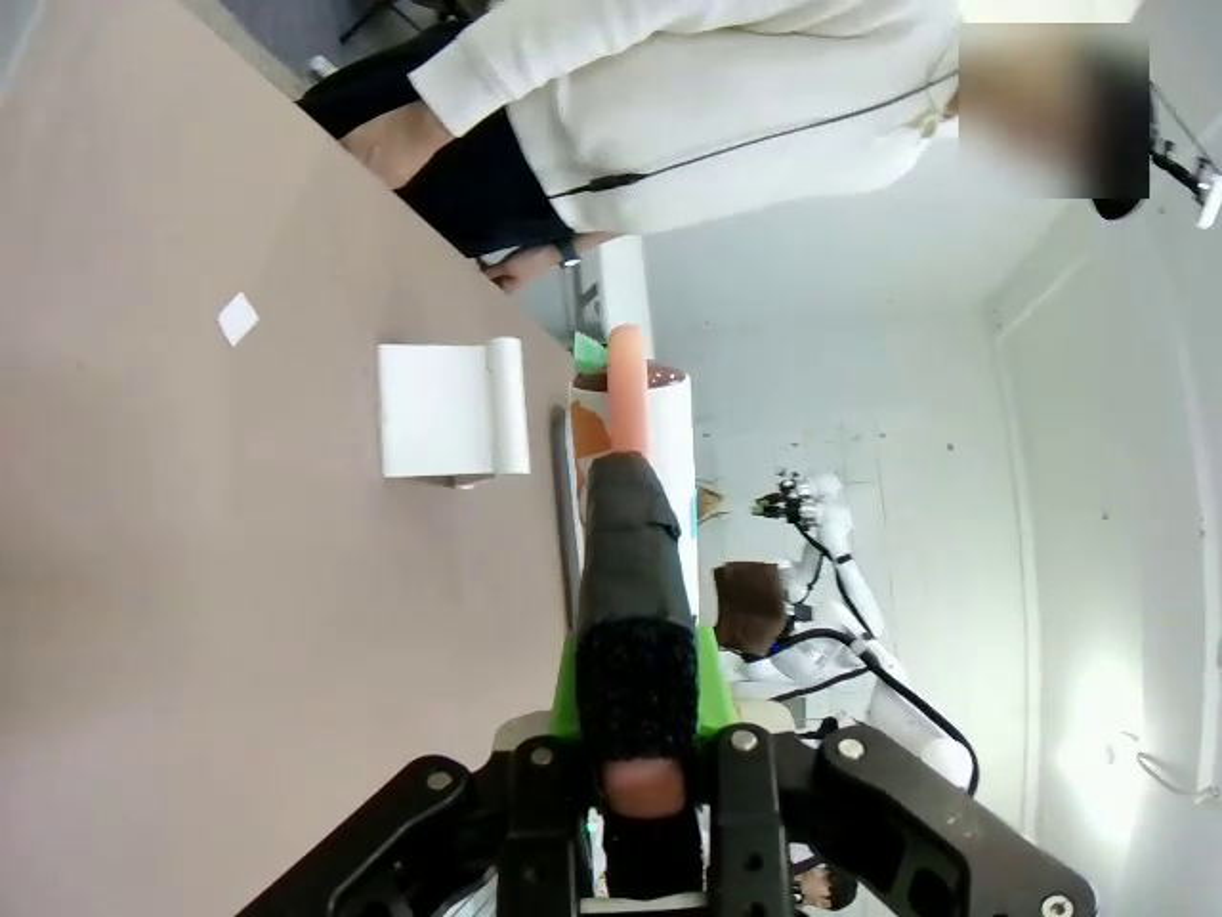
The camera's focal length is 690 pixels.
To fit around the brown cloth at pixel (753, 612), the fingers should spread 113 millimetres.
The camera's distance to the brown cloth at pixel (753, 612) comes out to 1127 millimetres.
